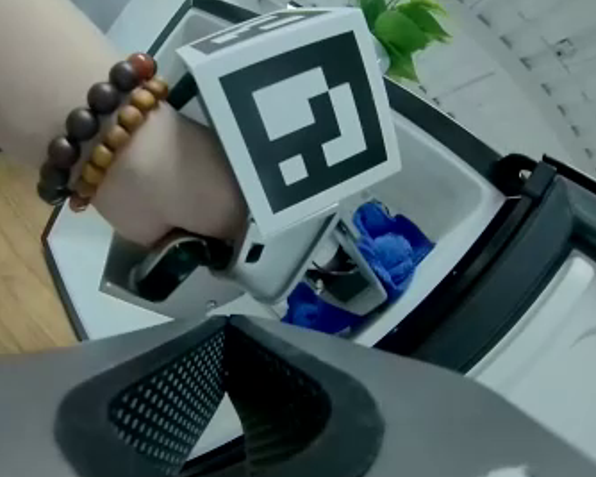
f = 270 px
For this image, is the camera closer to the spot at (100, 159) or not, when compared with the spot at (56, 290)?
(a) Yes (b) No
(a) Yes
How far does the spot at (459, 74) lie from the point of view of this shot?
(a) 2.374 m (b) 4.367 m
(a) 2.374 m
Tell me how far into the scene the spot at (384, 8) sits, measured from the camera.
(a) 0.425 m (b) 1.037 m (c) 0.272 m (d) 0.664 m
(c) 0.272 m
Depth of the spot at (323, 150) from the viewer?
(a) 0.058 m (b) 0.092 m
(b) 0.092 m
